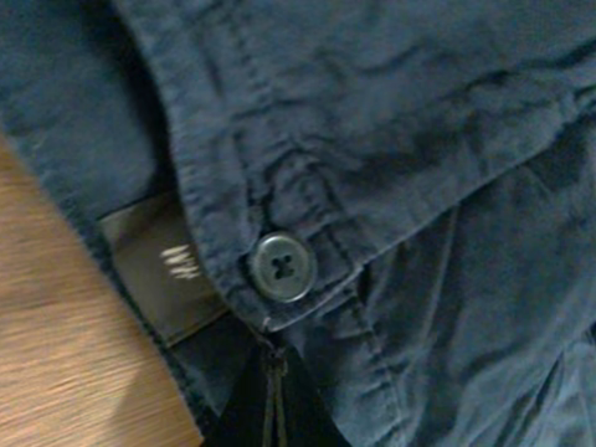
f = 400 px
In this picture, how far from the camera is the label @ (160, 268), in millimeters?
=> 100 millimetres
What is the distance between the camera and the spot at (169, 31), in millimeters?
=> 98 millimetres
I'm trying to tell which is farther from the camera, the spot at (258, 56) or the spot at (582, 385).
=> the spot at (582, 385)
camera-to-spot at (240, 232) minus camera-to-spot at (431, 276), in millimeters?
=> -34 millimetres
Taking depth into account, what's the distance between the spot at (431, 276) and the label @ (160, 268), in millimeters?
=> 92 millimetres
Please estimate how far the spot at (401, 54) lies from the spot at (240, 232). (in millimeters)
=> 85 millimetres
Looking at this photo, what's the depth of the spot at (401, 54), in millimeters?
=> 139 millimetres
